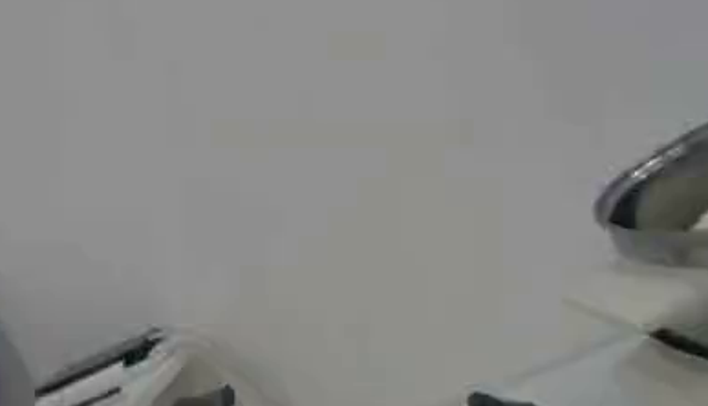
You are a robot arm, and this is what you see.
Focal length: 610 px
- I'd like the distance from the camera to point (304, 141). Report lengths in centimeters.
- 69.7 centimeters
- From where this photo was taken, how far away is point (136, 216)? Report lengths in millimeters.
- 733 millimeters
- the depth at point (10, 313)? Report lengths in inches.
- 30.3 inches
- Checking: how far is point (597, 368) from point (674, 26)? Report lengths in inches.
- 14.1 inches
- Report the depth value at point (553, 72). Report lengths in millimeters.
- 653 millimeters
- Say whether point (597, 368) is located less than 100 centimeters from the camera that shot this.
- yes
